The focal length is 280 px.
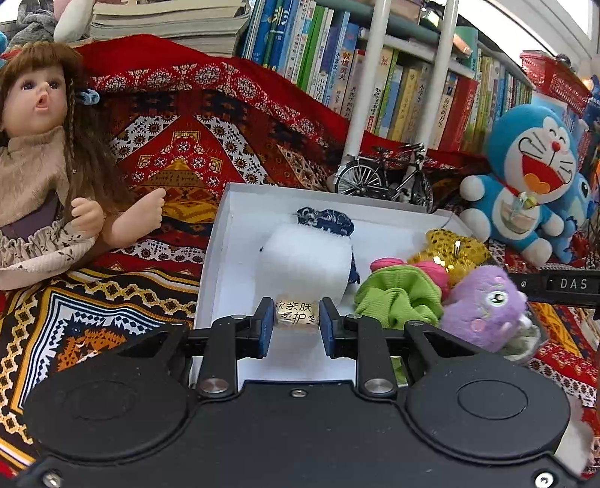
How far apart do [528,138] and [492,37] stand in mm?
405

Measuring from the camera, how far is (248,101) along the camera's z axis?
0.950 feet

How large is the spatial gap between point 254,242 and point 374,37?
285mm

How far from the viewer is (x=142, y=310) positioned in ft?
0.556

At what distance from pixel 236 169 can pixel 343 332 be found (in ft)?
0.885

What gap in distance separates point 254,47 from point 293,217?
0.211 m

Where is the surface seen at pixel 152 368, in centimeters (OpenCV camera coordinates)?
(-3.9, 3.5, 6.1)

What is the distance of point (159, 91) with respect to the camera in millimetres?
247

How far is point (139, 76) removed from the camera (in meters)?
0.223

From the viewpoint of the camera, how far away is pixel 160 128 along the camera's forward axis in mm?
280

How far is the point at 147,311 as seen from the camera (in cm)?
17.1

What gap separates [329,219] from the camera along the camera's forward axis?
0.888ft

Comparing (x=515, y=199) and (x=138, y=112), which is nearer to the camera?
(x=138, y=112)

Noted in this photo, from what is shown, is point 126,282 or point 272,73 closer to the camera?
point 126,282

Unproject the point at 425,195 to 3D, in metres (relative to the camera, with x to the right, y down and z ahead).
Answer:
(0.183, -0.060, 0.372)

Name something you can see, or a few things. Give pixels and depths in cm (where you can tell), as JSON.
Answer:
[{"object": "small gold packet", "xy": [296, 316], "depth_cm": 14.0}, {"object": "white box", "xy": [225, 240]}]

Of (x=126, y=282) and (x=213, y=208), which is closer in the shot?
(x=126, y=282)

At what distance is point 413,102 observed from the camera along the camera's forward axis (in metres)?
0.372
